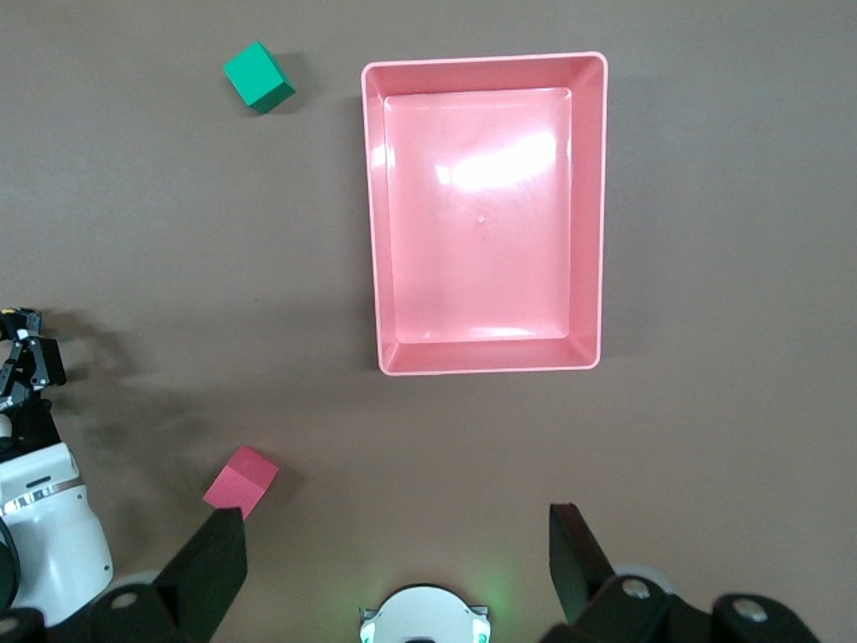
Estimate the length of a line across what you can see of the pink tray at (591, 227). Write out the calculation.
Real size ~ 32.5 cm
Opposite edges: (483, 59), (496, 371)
Size in the image = sqrt((496 - 483)**2 + (371 - 59)**2) = 312 px
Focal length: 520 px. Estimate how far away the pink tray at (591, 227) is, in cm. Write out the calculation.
Depth = focal length * real size / size in the image = 520 * 32.5 / 312 = 54.2 cm
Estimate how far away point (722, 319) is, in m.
0.650
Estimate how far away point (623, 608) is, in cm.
9.8
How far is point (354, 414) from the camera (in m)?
0.691
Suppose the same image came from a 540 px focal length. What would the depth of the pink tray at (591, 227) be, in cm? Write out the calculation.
Depth = focal length * real size / size in the image = 540 * 32.5 / 312 = 56.2 cm
